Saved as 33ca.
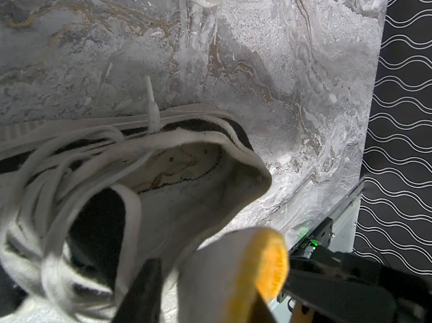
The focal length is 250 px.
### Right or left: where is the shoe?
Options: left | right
left

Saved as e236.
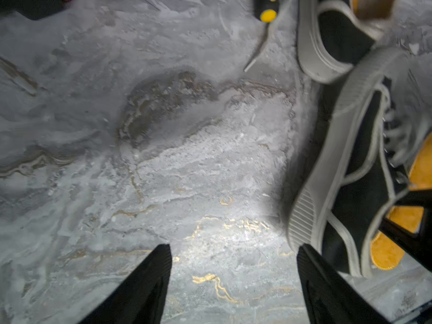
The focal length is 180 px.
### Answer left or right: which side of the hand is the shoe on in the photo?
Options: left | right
right

